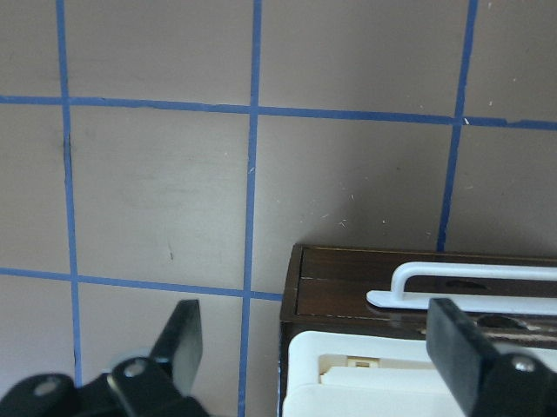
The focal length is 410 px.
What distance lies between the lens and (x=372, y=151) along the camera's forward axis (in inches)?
19.17

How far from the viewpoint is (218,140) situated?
0.502 metres

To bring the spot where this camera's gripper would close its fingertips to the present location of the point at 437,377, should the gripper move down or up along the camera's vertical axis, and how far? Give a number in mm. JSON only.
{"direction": "down", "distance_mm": 72}

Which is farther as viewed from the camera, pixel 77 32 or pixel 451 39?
pixel 77 32

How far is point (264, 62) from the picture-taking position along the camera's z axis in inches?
18.86

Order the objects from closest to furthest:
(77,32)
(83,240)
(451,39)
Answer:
(451,39)
(77,32)
(83,240)

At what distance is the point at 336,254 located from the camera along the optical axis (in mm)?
482

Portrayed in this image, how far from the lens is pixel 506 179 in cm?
47.9

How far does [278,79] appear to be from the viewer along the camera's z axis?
481 mm

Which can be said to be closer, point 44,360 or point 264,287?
point 264,287

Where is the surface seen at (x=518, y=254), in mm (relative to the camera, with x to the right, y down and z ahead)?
(284, 57, 495)

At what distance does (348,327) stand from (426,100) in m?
0.294

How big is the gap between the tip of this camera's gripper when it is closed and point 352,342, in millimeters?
154

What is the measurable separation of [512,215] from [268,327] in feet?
1.103

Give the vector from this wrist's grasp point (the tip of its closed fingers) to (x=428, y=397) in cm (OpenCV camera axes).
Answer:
(7.8, 8.0, 9.4)

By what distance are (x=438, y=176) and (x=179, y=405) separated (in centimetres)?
46.0

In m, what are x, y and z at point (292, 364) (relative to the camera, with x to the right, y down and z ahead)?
(0.005, 0.110, 0.285)

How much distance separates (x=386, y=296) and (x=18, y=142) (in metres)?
0.495

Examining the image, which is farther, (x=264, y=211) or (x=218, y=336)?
(x=218, y=336)

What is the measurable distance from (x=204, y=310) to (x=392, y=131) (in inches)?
13.16

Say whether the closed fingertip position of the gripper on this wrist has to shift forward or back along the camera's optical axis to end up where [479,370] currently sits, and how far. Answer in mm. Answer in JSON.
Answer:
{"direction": "back", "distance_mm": 52}

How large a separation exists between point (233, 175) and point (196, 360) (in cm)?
38.4

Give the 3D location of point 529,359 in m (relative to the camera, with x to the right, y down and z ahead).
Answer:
(0.060, 0.037, 0.099)

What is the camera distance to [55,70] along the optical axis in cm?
50.4

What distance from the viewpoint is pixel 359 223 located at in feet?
1.659

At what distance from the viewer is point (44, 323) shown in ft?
1.888

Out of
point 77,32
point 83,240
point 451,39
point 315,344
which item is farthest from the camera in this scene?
point 83,240
